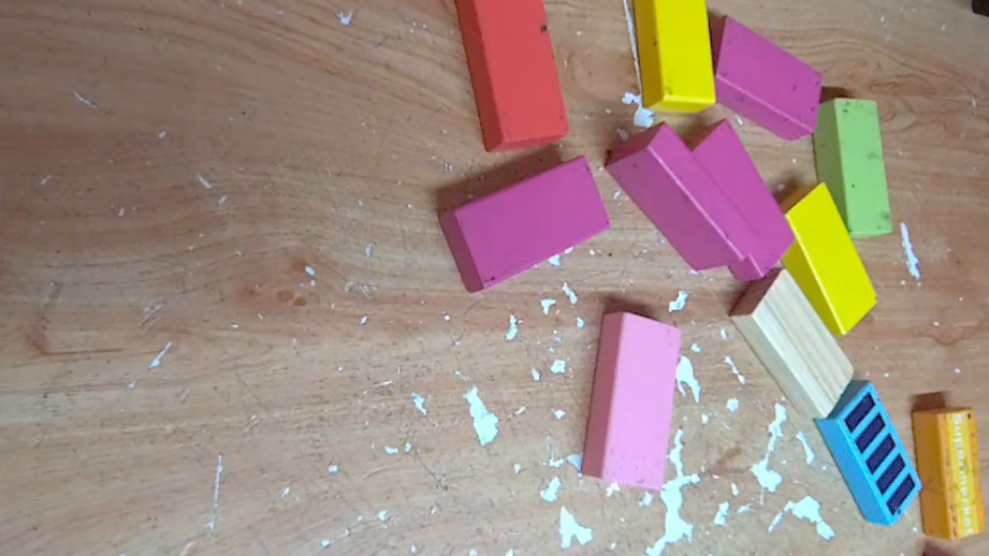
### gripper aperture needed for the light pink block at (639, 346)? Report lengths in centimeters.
Something like 3.2 centimeters.

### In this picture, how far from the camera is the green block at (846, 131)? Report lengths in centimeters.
Roughly 33.5 centimeters.

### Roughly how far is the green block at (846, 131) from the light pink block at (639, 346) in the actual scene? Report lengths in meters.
0.154 meters

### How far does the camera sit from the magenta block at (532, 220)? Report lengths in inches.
Its depth is about 10.2 inches.

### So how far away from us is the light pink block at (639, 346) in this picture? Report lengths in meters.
0.276 meters.

